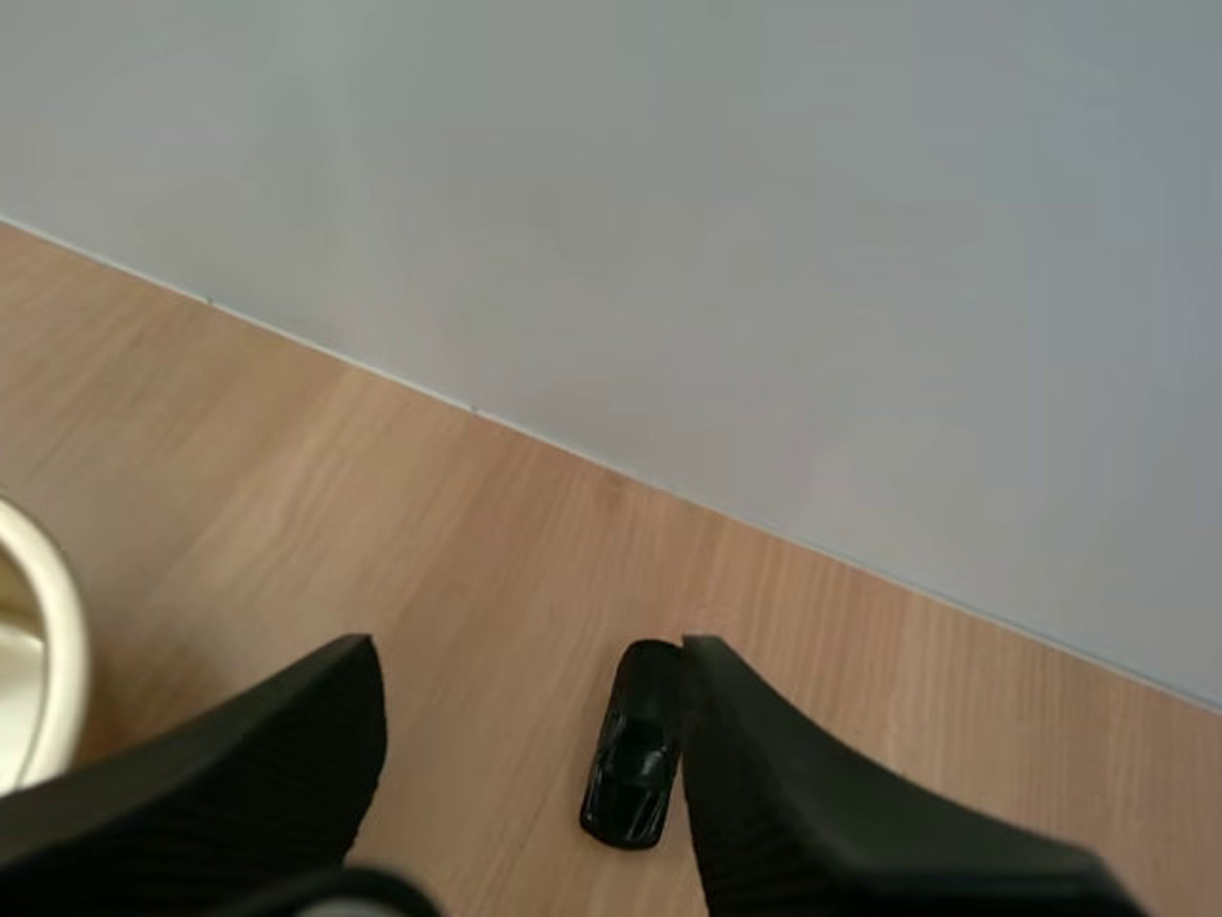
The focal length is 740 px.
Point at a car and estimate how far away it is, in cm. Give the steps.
Location: (634, 768)
Edges: (614, 847), (665, 643)
Apparent size = sqrt((665 - 614)^2 + (847 - 643)^2) = 210 px
Actual size ≈ 6.7 cm
Distance from the camera = focal length * actual size / apparent size = 740 * 6.7 / 210 = 23.6 cm
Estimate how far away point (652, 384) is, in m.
0.271
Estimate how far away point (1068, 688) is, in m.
0.288
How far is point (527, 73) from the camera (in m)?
0.192
